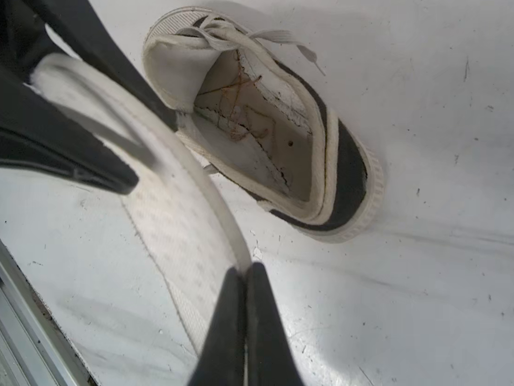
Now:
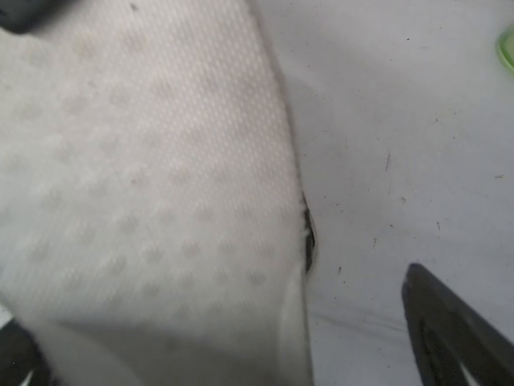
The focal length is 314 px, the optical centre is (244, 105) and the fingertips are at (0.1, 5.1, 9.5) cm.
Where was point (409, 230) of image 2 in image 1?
[501, 139]
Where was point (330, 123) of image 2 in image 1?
[390, 47]
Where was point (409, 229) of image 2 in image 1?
[501, 138]
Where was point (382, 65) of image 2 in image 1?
out of view
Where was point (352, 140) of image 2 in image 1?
[418, 59]
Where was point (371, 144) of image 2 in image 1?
[443, 56]
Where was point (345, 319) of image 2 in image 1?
[429, 235]
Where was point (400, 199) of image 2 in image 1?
[486, 108]
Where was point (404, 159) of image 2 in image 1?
[488, 61]
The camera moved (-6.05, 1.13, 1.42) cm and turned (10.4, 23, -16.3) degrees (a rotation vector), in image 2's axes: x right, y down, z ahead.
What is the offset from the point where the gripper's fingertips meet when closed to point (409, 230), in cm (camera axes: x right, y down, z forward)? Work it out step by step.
Same point in image 1: (501, 139)
Lens distortion: small
Corrected for the turn = (501, 139) rotated by (-10.4, -23, 16.3) degrees = (321, 231)
Disparity in x = 321 - 409 = -88 px
Pixels from centre = 321 - 244 = 77 px
Depth = (focal length · move right - pixels from centre · move ahead) / disparity = (314 · (-6.05) - 77 · 1.42) / (-88) = (-1899.7 - 109.34) / (-88) = -2009.04 / (-88) = 22.8 cm
Right of the camera ≈ 12.1 cm
Down from the camera ≈ 8.5 cm
From the fingertips = (right, down, depth) - fingertips = (12.1, 8.5, 22.8) - (0.1, 5.1, 9.5) = (12.0, 3.4, 13.3) cm
Would the fingertips close on that exact spot? no
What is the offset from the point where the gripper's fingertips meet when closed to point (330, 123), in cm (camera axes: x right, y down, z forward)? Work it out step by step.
Same point in image 1: (390, 47)
Lens distortion: small
Corrected for the turn = (390, 47) rotated by (-10.4, -23, 16.3) degrees = (257, 129)
Disparity in x = 257 - 330 = -73 px
Pixels from centre = 257 - 244 = 13 px
Depth = (focal length · move right - pixels from centre · move ahead) / disparity = (314 · (-6.05) - 13 · 1.42) / (-73) = (-1899.7 - 18.46) / (-73) = -1918.16 / (-73) = 26.3 cm
Right of the camera = (x - centre x) · depth / focal length = (330 - 244) · 26.3 / 314 = 7.2 cm
Down from the camera = (y - centre y) · depth / focal length = (123 - 105) · 26.3 / 314 = 1.5 cm
From the fingertips = (right, down, depth) - fingertips = (7.2, 1.5, 26.3) - (0.1, 5.1, 9.5) = (7.1, -3.6, 16.8) cm
Would the fingertips close on that exact spot? no
